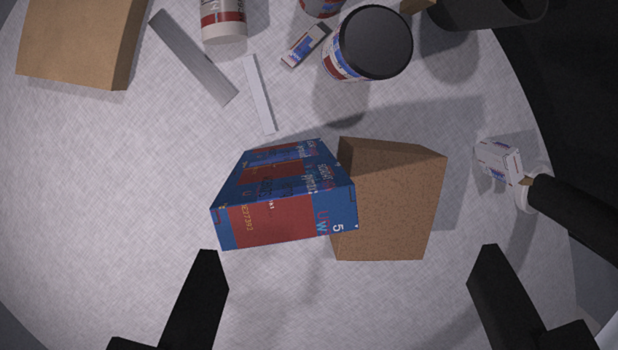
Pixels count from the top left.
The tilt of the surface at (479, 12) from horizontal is 88°.
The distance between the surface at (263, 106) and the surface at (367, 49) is 6 in.
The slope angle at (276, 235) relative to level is 0°.
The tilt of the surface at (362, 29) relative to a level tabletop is 0°.
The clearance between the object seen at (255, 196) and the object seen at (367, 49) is 3 in.
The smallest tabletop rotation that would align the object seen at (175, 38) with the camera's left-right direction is 50°.
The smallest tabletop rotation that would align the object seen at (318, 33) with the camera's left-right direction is 47°.
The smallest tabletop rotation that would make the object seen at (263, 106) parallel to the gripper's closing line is 75°.
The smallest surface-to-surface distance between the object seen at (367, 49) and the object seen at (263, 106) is 3 in.
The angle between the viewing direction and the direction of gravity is 17°.
